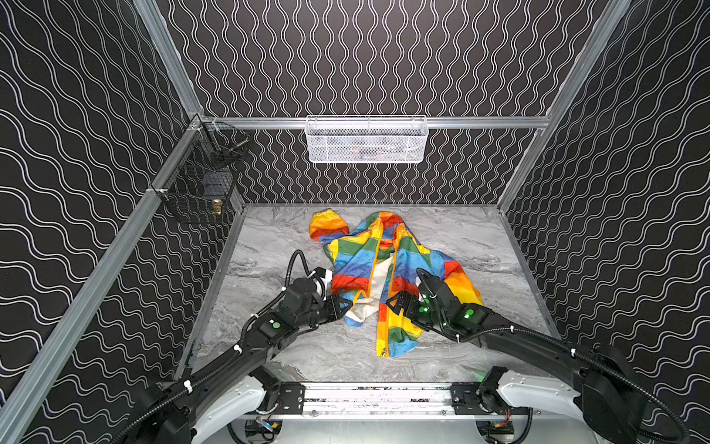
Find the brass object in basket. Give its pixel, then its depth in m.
(217, 202), 0.827 m
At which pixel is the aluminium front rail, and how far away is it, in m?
(346, 402), 0.763 m
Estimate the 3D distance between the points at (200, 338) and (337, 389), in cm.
46.4
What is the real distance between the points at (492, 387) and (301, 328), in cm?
47.7
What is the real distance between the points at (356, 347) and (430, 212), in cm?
65.7
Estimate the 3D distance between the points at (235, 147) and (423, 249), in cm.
75.3
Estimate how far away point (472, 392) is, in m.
0.771
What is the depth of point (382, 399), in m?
0.766
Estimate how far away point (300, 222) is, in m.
1.164
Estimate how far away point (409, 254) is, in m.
0.987
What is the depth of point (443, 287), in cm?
63.4
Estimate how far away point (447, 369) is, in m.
0.809
